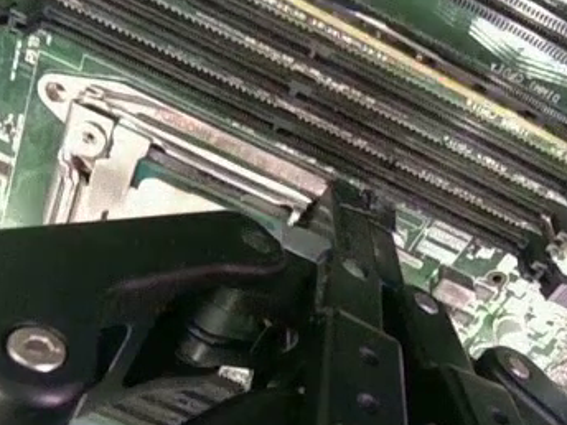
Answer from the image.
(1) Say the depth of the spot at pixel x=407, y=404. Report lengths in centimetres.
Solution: 10.2 cm.
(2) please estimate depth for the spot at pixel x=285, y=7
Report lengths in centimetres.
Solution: 14.7 cm.
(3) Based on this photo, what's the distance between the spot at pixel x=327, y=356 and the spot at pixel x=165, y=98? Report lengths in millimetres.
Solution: 100 mm.
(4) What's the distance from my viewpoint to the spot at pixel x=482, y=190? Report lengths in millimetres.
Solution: 161 mm.
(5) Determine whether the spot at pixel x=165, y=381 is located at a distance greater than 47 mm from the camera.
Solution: Yes.
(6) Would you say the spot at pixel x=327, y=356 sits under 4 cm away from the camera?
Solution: No.
